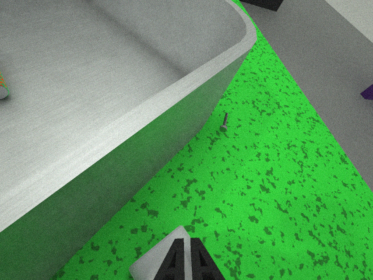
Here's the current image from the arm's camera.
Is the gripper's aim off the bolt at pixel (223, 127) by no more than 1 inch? no
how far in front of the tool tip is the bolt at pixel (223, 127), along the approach approx. 9.5 centimeters
